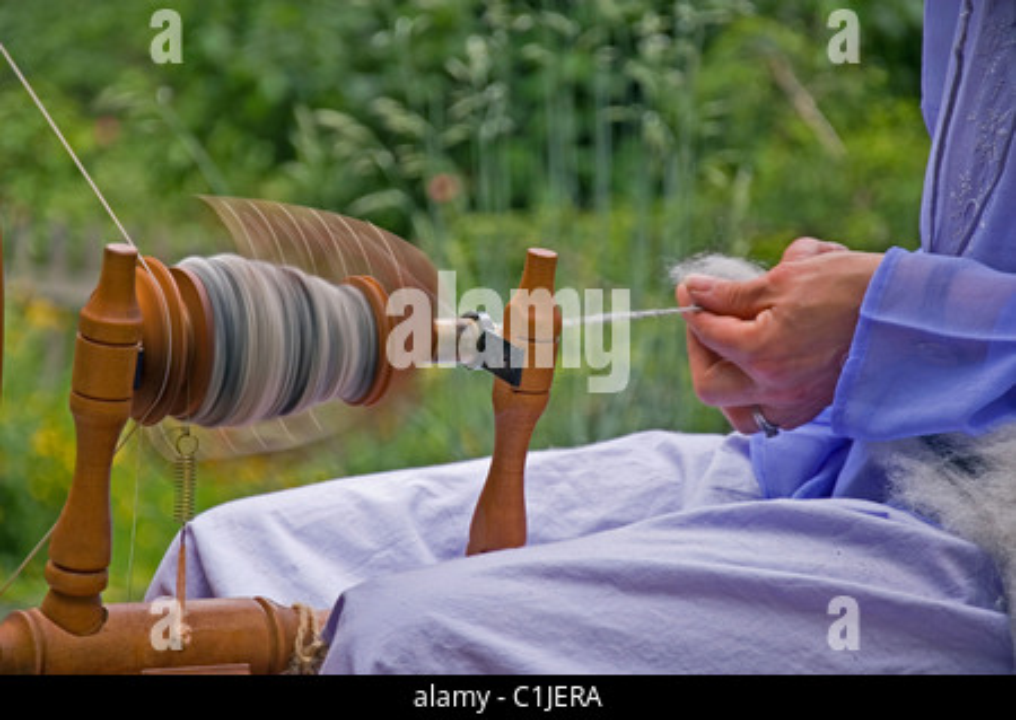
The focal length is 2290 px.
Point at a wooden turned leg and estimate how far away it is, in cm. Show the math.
Pixel: (518, 409)
Edge pixels: (493, 549), (547, 251)
Span in the image = √((547 - 493)² + (549 - 251)²) = 303 px
Physical span ≈ 16.7 cm
Distance = focal length · physical span / span in the image = 2290 · 16.7 / 303 = 126.2 cm
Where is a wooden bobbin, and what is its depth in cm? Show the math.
Pixel: (382, 337)
Edge pixels: (369, 276), (380, 398)
Span in the image = √((380 - 369)² + (398 - 276)²) = 122 px
Physical span ≈ 6.5 cm
Distance = focal length · physical span / span in the image = 2290 · 6.5 / 122 = 122.0 cm
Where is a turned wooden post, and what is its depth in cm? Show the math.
Pixel: (95, 448)
Edge pixels: (73, 633), (123, 244)
Span in the image = √((123 - 73)² + (633 - 244)²) = 392 px
Physical span ≈ 19.1 cm
Distance = focal length · physical span / span in the image = 2290 · 19.1 / 392 = 111.6 cm
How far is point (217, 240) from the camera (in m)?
1.21
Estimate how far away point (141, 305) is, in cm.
113.3
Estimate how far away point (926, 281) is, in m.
1.21
